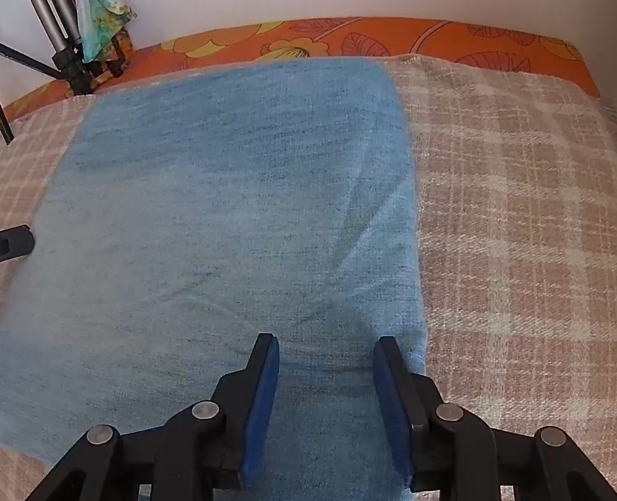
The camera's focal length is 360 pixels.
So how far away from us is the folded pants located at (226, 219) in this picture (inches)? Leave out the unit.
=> 6.7
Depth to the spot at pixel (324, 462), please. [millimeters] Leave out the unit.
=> 108
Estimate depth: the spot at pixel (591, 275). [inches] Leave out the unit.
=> 5.9
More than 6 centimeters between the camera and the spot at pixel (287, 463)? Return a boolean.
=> true
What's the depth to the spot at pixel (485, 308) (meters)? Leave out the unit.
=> 0.158
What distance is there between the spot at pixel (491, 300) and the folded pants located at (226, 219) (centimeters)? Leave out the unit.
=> 13.7
